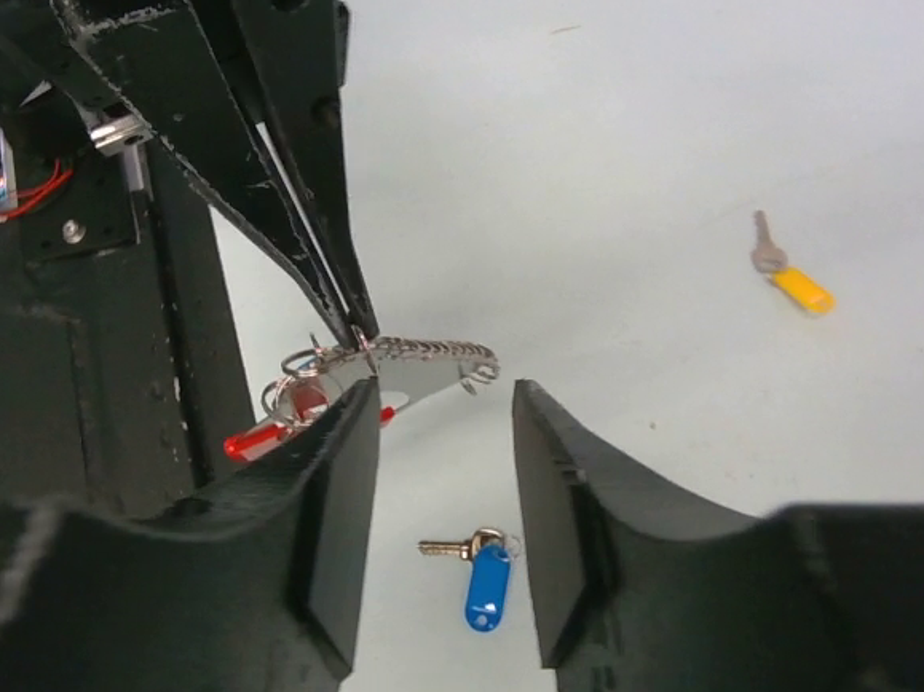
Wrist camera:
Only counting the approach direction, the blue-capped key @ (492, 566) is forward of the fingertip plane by thirty-seven millimetres.
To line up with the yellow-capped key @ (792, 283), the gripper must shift right.
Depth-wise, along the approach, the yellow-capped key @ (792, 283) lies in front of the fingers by two hundred twenty-one millimetres.
